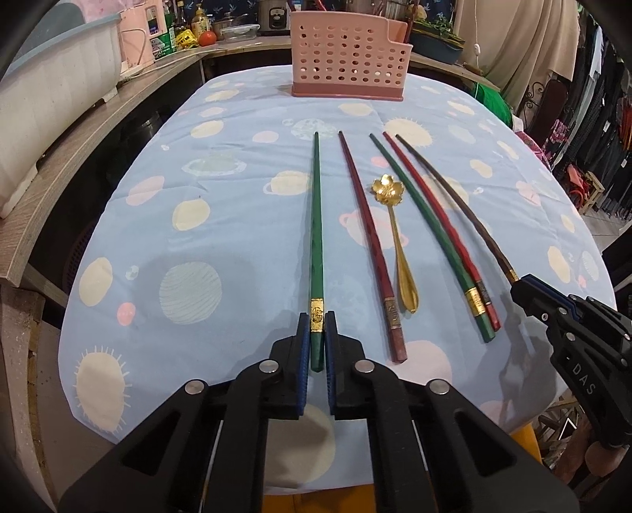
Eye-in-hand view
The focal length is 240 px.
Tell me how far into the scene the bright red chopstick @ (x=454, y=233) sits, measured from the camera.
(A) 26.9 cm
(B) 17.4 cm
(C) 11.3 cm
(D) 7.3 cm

(B) 17.4 cm

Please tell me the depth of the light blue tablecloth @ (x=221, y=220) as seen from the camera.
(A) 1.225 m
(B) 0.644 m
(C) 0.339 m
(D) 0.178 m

(D) 0.178 m

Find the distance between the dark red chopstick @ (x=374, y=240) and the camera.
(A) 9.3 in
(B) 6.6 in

(B) 6.6 in

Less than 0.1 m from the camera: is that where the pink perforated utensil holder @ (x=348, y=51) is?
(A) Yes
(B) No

(B) No

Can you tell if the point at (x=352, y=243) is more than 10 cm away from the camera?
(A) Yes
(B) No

(A) Yes

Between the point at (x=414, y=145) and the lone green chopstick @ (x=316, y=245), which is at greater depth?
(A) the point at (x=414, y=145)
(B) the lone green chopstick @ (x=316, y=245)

(A) the point at (x=414, y=145)

